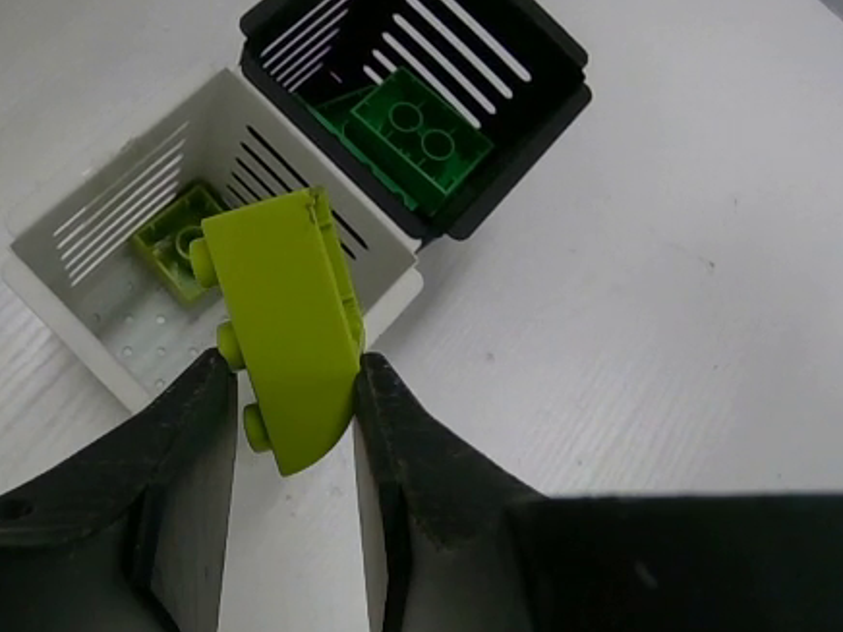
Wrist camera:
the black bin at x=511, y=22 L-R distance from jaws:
0.065 m to the right
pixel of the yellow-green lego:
x=289, y=321
